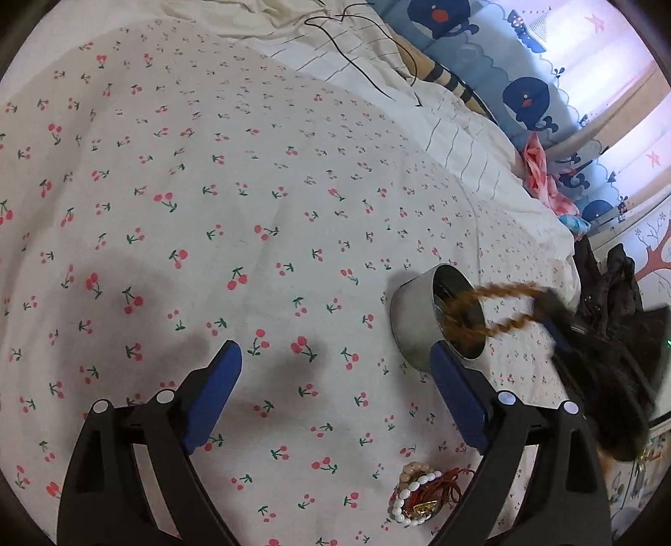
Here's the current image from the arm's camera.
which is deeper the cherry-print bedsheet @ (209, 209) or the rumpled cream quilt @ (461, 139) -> the rumpled cream quilt
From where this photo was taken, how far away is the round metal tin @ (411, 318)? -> The camera is 213 mm from the round metal tin @ (411, 318).
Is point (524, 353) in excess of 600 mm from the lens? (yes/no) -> no
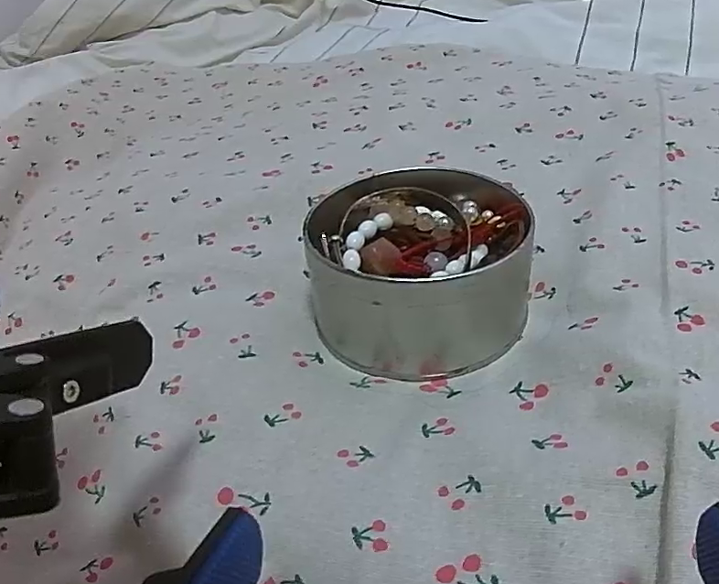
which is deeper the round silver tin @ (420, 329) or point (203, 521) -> the round silver tin @ (420, 329)
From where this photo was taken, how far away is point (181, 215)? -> The camera is 347 mm from point (181, 215).
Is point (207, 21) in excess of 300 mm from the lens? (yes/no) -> yes
